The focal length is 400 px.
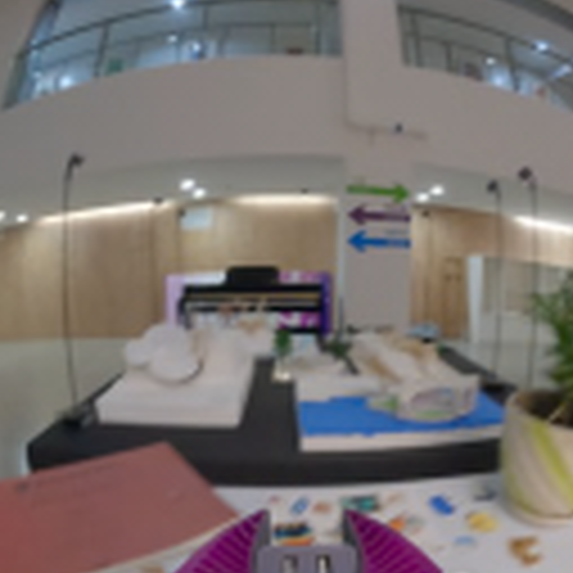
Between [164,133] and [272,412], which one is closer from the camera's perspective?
[272,412]

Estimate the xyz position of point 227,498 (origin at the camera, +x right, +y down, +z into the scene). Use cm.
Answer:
(-8.5, 28.8, 48.5)

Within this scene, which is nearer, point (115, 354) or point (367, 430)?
point (367, 430)

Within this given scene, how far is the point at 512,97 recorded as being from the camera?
3410 mm

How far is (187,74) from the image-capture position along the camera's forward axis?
3.48 m

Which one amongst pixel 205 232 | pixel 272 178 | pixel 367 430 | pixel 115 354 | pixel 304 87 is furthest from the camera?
pixel 205 232

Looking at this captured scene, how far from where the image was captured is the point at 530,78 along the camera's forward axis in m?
4.36

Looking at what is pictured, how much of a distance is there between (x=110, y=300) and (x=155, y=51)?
3.84 metres

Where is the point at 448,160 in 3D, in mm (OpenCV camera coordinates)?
(1539, -1301, 3500)

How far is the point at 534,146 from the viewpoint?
11.395 ft

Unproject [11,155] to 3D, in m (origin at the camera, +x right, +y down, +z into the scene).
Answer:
(-3.211, -1.739, 3.568)

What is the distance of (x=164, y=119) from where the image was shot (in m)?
3.54

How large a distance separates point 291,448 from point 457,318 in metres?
5.58

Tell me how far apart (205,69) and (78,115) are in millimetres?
1422

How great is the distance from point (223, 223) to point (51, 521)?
5.50 m

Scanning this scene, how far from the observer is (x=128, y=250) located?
567.7cm

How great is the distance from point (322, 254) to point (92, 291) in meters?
3.58

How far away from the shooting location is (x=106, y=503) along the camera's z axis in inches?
17.20

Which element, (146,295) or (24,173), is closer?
(24,173)

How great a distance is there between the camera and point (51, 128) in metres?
3.54

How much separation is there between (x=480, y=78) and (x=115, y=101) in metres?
4.53

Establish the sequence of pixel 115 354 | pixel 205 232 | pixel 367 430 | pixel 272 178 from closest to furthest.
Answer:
pixel 367 430 < pixel 272 178 < pixel 115 354 < pixel 205 232

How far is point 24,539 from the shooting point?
32.6cm
